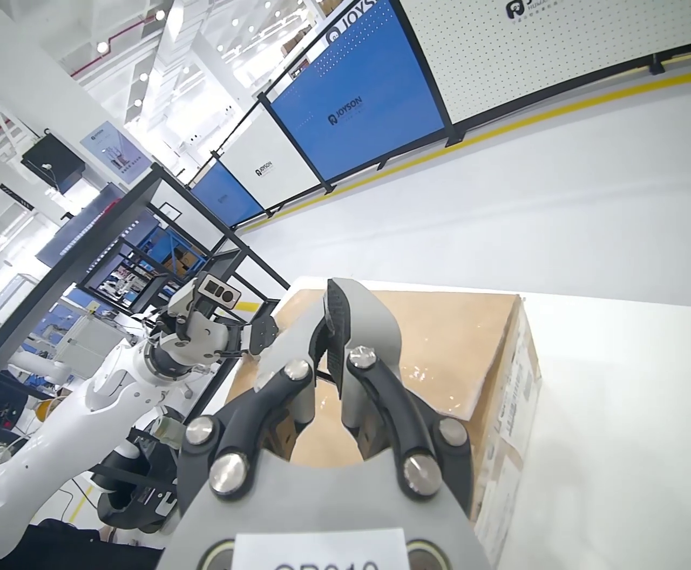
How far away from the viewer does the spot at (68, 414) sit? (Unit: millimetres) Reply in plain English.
The camera is separated from the spot at (68, 414) by 331 mm.
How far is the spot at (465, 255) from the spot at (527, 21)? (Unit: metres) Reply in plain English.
distance from the spot at (465, 255) to the spot at (527, 21) is roughly 1.416 m
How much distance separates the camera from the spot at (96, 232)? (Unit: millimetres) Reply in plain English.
The spot at (96, 232) is at a depth of 612 mm.
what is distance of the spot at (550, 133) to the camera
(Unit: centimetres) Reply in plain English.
The estimated depth of the spot at (550, 133) from the camera is 142.2 cm.
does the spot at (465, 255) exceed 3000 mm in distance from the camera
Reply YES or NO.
NO
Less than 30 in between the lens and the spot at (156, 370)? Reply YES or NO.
YES
